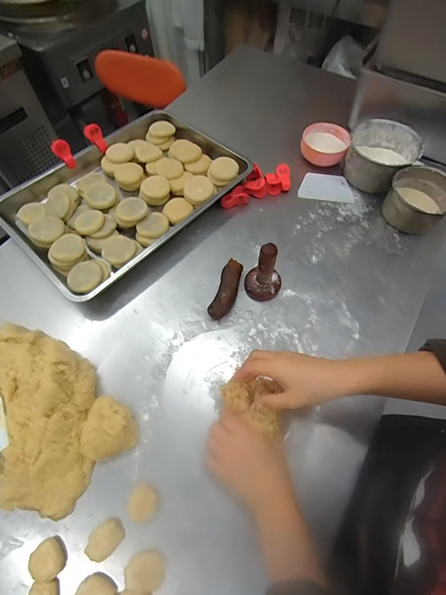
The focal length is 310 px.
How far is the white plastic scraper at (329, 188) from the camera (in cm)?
72.3
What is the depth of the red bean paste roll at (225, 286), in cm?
59.0
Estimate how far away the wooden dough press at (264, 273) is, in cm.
54.7
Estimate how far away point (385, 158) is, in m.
0.664
